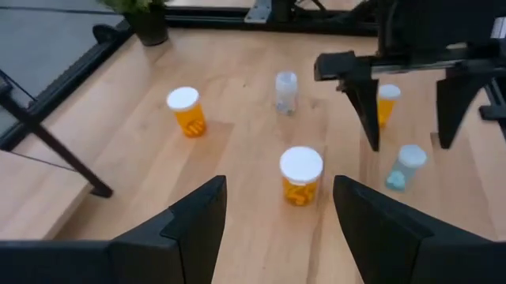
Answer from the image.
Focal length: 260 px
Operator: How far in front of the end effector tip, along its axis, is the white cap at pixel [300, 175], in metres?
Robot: 0.138
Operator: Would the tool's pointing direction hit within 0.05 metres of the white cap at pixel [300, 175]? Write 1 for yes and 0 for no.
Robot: 0
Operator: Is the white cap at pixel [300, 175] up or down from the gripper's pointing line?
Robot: down
